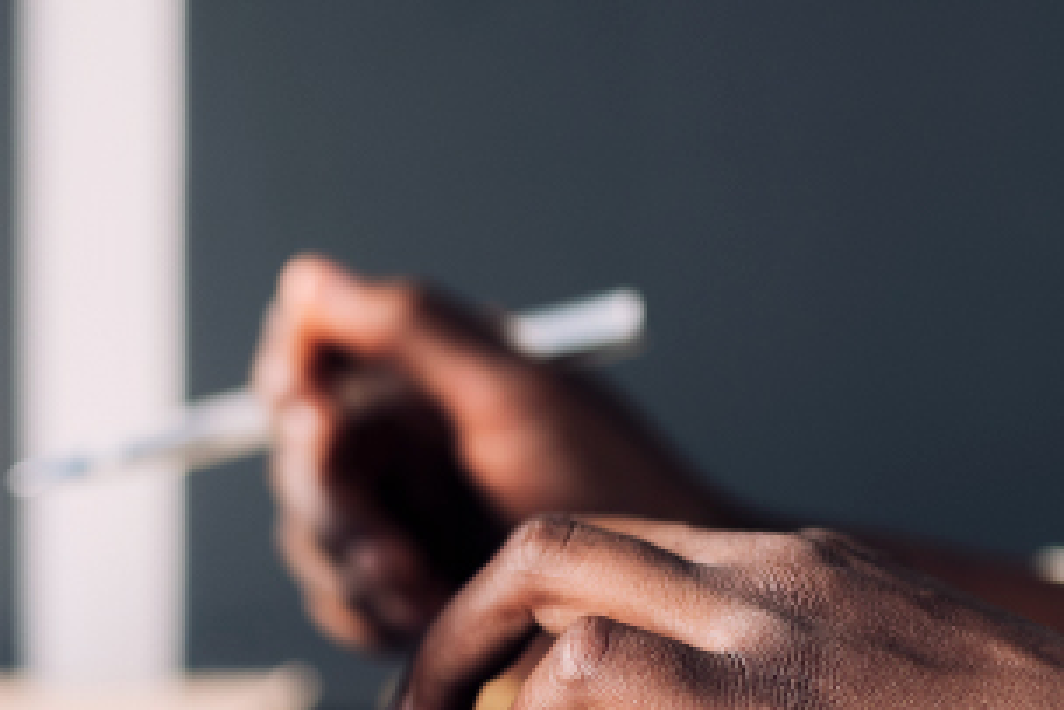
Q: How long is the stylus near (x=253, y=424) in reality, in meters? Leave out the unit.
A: 0.180
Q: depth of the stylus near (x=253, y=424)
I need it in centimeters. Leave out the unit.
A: 79.1
